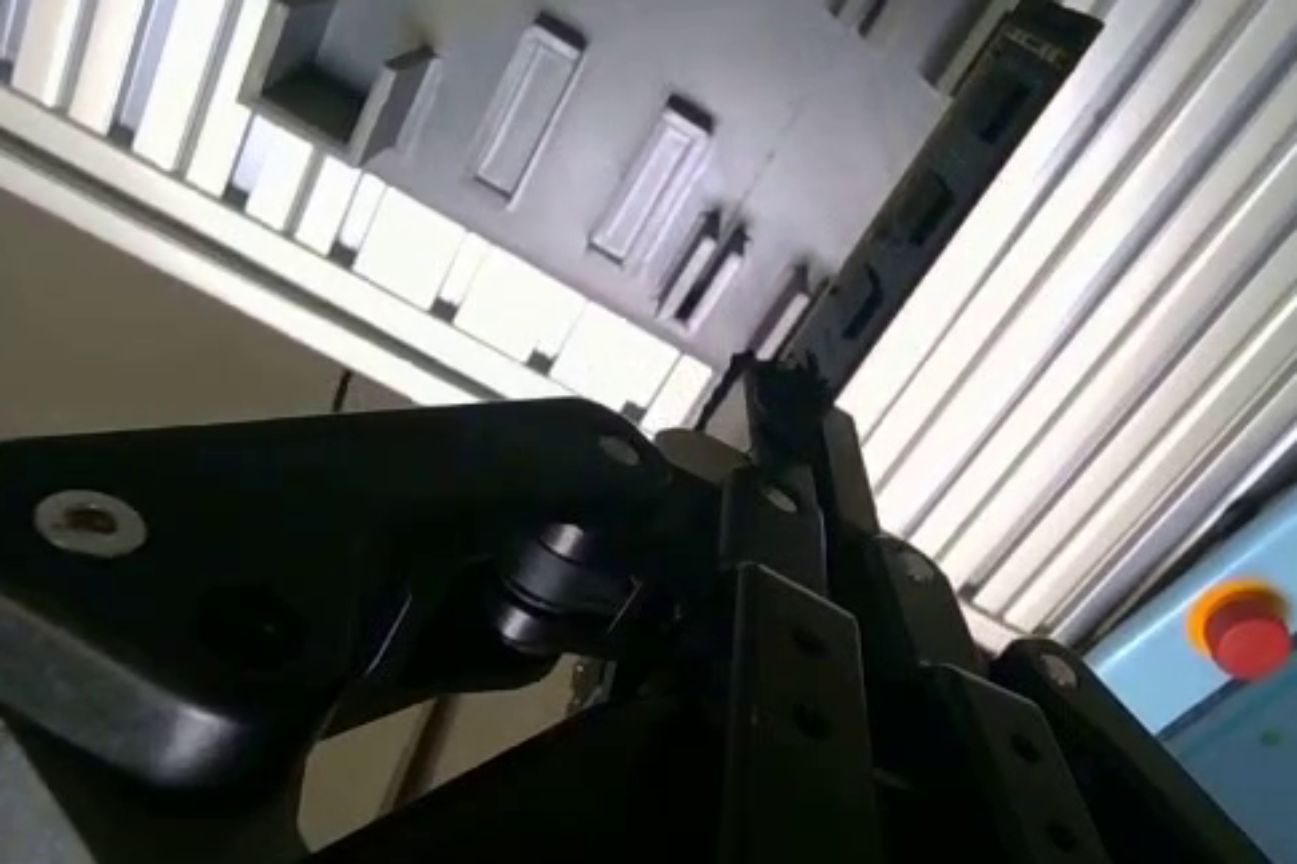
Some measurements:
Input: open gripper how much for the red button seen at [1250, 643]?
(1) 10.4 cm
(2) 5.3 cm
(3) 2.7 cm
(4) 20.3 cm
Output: 3
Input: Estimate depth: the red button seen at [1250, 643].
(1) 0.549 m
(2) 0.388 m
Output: 2
